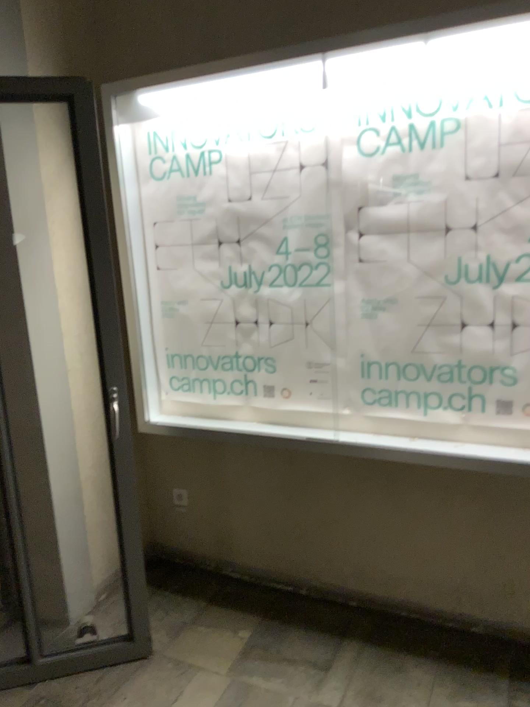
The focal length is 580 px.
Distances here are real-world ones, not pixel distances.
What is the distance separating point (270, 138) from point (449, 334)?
1018 mm

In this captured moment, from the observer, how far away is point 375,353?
2.23 meters

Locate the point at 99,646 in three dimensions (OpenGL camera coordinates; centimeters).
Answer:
(-62, -114, -219)

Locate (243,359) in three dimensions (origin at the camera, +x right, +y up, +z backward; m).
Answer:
(-0.09, -0.06, -2.48)

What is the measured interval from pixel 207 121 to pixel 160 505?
1.81m

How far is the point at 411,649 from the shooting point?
2.22 m

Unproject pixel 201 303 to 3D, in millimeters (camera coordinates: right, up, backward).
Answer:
(-271, 182, -2518)

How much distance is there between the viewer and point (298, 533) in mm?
2570

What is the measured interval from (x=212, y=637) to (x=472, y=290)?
169 centimetres

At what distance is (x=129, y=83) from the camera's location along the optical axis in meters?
2.35

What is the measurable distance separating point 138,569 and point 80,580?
525 millimetres

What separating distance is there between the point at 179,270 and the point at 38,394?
78cm

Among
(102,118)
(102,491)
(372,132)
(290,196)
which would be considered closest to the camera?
(372,132)

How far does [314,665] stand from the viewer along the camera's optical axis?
2.16 meters

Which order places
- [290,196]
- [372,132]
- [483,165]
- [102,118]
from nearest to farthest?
1. [483,165]
2. [372,132]
3. [290,196]
4. [102,118]

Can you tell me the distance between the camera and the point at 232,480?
2.67 m

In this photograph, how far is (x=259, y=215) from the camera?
233 centimetres

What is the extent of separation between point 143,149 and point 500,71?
1433mm

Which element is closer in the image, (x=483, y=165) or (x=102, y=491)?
(x=483, y=165)

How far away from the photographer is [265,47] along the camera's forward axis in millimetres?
2225

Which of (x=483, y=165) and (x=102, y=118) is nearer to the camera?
(x=483, y=165)

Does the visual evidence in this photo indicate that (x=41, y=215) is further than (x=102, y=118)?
No

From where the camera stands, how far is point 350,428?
234cm
